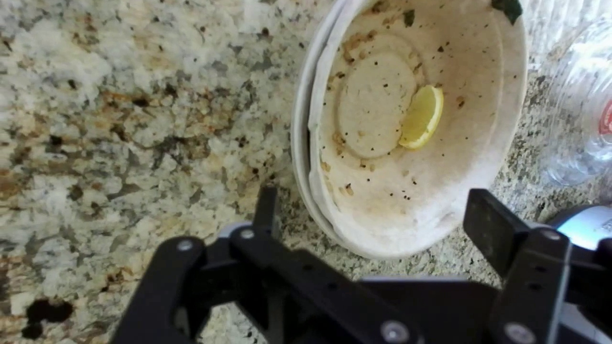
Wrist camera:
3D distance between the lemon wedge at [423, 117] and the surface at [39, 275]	28.7 centimetres.
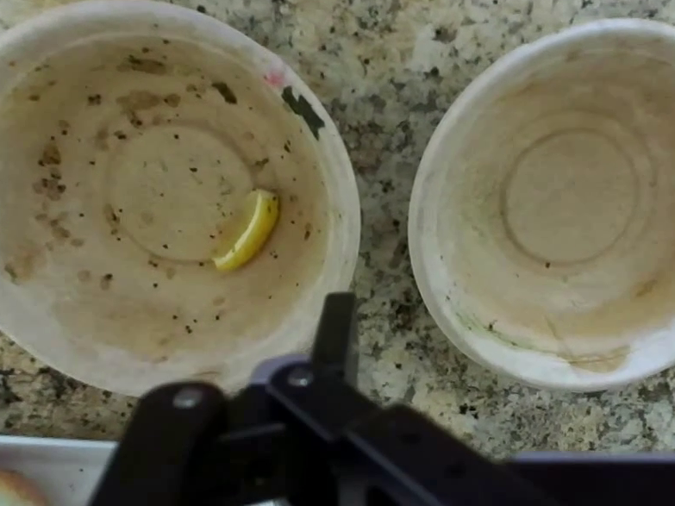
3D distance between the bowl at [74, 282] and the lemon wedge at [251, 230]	10.7 centimetres.
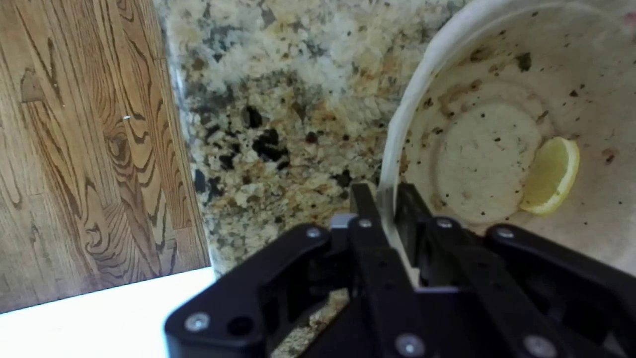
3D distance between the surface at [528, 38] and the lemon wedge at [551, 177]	9.3 centimetres.
